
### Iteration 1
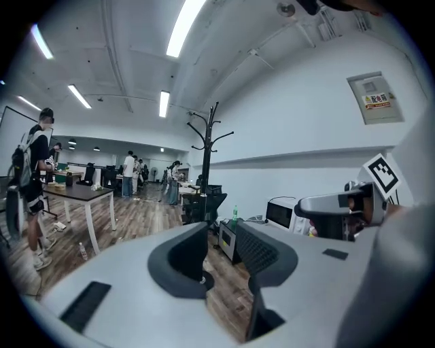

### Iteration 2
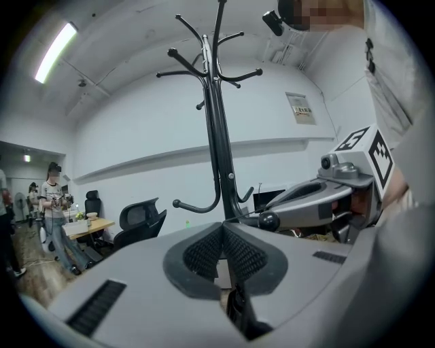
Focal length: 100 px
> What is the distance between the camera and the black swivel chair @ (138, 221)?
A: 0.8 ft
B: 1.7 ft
B
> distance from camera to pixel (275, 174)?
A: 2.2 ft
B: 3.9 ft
B
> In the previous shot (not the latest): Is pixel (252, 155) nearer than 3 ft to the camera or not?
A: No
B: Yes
A
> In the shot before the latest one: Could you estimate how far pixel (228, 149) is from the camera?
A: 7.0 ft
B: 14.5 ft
A
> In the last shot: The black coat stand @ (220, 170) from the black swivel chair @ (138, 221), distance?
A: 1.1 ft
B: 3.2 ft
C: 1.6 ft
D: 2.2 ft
D
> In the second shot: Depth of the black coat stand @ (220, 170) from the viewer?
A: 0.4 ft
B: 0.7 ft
B
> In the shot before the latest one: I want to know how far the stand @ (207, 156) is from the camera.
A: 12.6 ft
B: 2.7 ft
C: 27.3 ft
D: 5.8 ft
B
